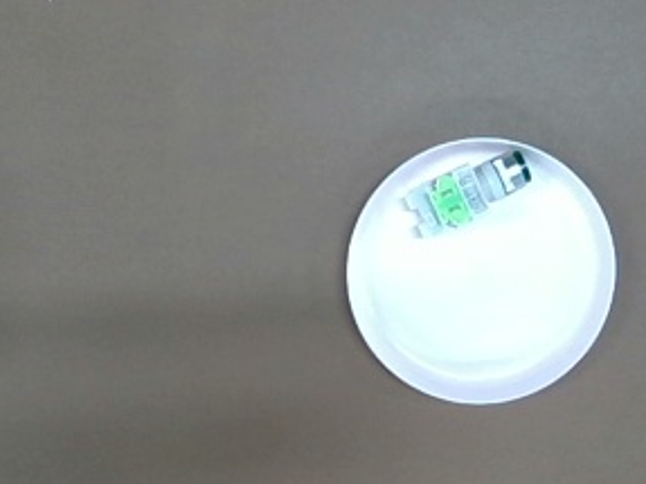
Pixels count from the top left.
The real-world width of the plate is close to 7.2 inches.
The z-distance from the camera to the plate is 24.3 inches.
